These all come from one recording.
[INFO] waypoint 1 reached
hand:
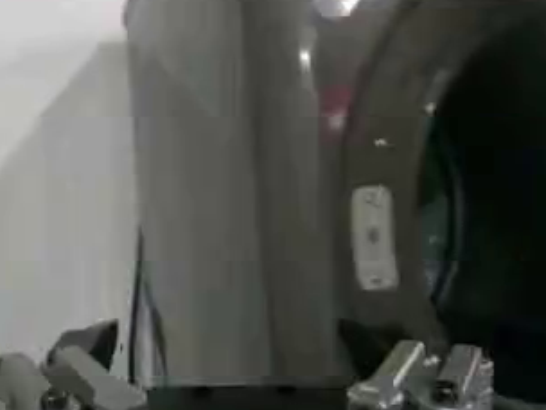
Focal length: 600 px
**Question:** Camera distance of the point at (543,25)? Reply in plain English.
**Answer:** In camera coordinates, the point at (543,25) has a depth of 572 mm.

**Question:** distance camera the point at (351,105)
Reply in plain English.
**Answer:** The point at (351,105) has a depth from the camera of 493 mm.

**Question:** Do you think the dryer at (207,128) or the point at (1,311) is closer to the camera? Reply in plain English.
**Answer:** Between the dryer at (207,128) and the point at (1,311), the one more in the foreground is the dryer at (207,128).

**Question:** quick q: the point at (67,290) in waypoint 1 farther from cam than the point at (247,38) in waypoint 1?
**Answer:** Yes.

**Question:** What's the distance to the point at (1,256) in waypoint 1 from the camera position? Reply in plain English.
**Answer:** The distance from the camera to the point at (1,256) in waypoint 1 is 1067 mm.

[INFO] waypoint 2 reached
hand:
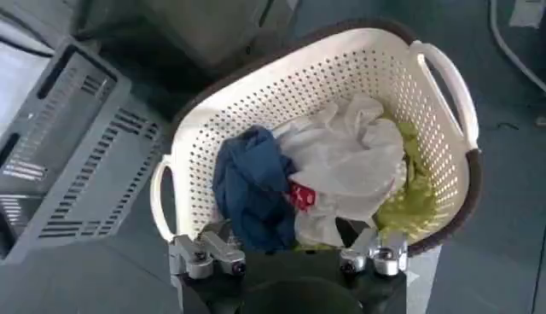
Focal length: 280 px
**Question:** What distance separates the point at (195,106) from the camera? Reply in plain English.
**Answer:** The point at (195,106) lies at roughly 471 mm from the camera.

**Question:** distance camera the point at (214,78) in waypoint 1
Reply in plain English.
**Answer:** As far as I can tell, the point at (214,78) in waypoint 1 is 557 mm from the camera.

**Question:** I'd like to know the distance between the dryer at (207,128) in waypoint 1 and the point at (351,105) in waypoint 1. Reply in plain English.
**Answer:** Measured in 3D, the distance from the dryer at (207,128) in waypoint 1 to the point at (351,105) in waypoint 1 is 171 mm.

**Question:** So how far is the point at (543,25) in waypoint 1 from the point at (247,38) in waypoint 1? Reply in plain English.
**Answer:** Going straight from the point at (543,25) in waypoint 1 to the point at (247,38) in waypoint 1 covers 286 mm.

